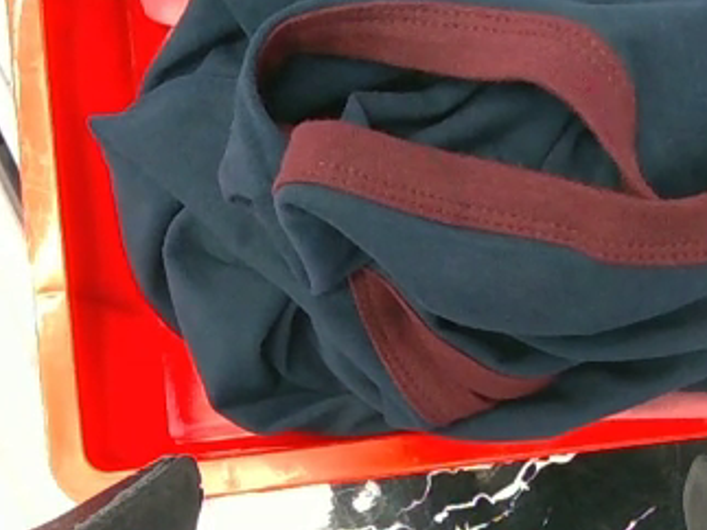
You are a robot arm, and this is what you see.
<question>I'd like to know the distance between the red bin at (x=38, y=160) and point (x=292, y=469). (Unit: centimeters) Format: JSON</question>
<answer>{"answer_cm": 13.7}</answer>
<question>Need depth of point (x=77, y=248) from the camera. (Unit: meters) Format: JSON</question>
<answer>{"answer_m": 0.314}</answer>
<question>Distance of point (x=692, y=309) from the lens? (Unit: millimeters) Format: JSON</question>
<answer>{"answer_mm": 211}</answer>
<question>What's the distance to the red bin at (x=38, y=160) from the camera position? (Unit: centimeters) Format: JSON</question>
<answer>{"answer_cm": 31.2}</answer>
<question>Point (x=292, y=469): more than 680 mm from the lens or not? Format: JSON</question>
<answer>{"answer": false}</answer>
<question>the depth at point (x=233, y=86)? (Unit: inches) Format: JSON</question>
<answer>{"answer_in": 10.6}</answer>
